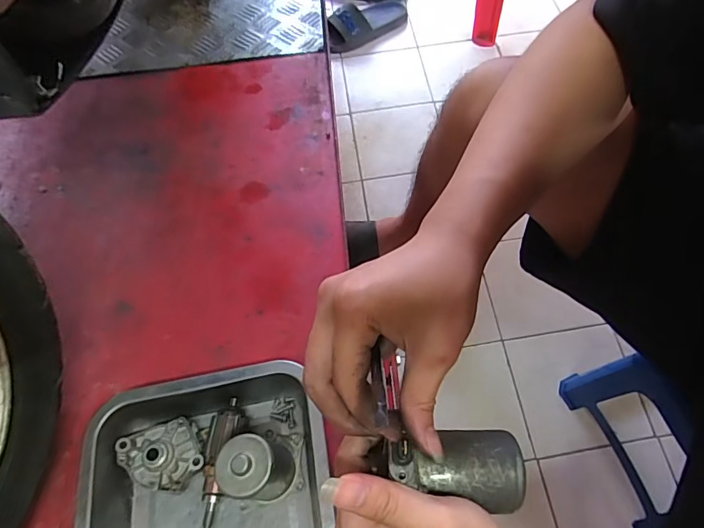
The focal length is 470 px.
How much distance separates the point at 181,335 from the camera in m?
0.53

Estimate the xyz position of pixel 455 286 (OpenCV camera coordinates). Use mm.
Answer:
(59, 13, 261)

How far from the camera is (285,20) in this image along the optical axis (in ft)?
2.43

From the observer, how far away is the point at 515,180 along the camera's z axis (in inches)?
11.72

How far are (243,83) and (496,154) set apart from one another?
1.660 ft

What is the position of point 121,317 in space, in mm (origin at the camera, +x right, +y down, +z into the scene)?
(-251, 59, 542)

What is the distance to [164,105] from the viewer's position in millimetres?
687

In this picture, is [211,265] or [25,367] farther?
[211,265]

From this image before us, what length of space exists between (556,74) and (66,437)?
543 mm

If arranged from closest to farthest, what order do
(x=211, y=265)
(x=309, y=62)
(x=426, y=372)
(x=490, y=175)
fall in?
(x=426, y=372)
(x=490, y=175)
(x=211, y=265)
(x=309, y=62)

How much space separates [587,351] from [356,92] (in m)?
0.73

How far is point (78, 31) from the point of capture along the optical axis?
416 mm

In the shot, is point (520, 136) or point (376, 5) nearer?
point (520, 136)

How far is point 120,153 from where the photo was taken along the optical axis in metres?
0.66

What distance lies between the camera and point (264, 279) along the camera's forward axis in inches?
21.54

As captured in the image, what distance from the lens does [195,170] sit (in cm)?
63.4

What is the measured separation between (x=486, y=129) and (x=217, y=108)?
47.0 centimetres

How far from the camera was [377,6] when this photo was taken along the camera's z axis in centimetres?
115.2

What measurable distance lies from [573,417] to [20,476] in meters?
0.72

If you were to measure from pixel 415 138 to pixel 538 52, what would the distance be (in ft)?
2.33

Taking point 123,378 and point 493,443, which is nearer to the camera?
point 493,443

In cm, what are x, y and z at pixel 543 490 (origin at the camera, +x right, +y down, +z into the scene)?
(29.5, 34.9, 69.4)

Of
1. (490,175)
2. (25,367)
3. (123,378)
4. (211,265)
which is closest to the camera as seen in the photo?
(490,175)
